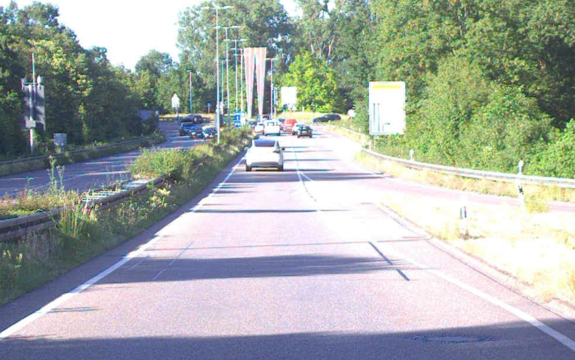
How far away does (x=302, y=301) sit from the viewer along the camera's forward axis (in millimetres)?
22948

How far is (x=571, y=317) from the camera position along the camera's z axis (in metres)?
20.5

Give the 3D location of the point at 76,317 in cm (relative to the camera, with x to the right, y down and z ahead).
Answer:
(-210, 136, 2007)

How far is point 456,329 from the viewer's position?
62.3ft

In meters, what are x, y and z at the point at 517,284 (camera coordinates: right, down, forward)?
(2.96, 1.34, 25.93)

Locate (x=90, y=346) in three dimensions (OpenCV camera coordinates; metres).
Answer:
(-1.67, 1.40, 17.09)

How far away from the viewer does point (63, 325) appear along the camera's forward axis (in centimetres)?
1919

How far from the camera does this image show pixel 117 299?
906 inches

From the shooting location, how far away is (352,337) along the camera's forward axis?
59.0 feet

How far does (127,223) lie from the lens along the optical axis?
135ft

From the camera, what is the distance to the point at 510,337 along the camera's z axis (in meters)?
18.1

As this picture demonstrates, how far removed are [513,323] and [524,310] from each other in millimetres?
1836

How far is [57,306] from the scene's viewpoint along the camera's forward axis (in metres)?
21.9
